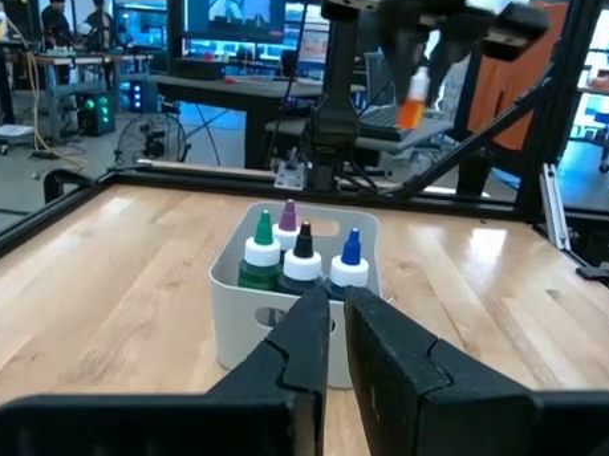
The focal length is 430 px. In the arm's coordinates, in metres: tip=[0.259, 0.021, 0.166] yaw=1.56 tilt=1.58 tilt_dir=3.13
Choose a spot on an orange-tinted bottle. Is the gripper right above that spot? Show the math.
Orange-tinted bottle: pixel (411, 102)
Where the gripper would land: below the image
Gap right in the image ≈ 0.082 m
Gap up in the image ≈ 0.261 m
Image right, in the arm's axes = (cos(yaw), sin(yaw)) = (cos(1.56), sin(1.56)) = (0.011, 1.000)
Image up, in the arm's axes = (-sin(yaw), cos(yaw)) = (-1.000, 0.011)
Move = gap right * image right + gap up * image up = 0.082 * (0.011, 1.000) + 0.261 * (-1.000, 0.011) = (-0.260, 0.085) m
Target = tip + move = (0.259, 0.021) + (-0.260, 0.085) = (-0.001, 0.106) m
Length of the move = sqrt((-0.260)^2 + 0.085^2) = 0.274 m
Lined up (within 0.02 m)? 0.274 >= 0.02, so no
